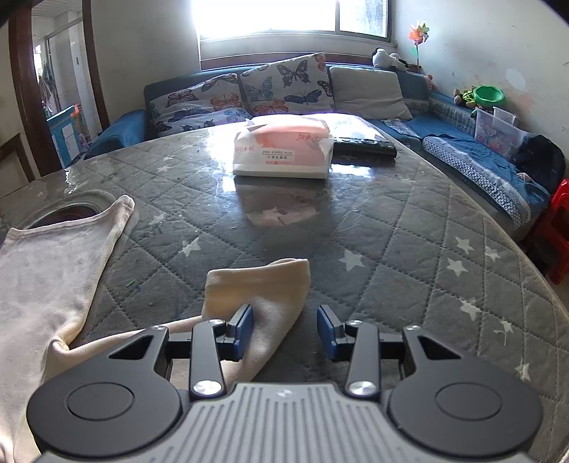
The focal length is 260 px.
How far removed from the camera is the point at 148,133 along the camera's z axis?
4.672 ft

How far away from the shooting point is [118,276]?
0.695 ft

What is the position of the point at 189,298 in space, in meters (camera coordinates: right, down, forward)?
(-0.074, 0.040, 0.195)

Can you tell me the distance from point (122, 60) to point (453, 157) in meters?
2.273

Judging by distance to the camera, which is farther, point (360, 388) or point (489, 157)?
point (489, 157)

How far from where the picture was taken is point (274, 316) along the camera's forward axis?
167mm

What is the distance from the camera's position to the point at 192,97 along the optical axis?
1.435 meters

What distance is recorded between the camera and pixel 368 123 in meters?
0.509

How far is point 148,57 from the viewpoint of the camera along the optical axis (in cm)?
133.7

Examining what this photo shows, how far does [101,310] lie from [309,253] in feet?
0.625

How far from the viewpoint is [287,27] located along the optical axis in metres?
1.985

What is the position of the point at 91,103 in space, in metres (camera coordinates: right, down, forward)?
(-3.013, -2.234, 2.838)

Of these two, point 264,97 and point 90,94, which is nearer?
point 264,97

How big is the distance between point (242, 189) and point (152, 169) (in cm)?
18.4

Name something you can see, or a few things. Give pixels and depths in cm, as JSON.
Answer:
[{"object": "dark remote", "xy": [366, 146], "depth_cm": 37.3}, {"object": "pink tissue pack", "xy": [283, 151], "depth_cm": 30.6}, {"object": "counter", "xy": [391, 228], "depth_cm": 25.1}]

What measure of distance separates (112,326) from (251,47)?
2601 mm

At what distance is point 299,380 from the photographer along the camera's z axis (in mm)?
147

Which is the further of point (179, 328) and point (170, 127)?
point (170, 127)
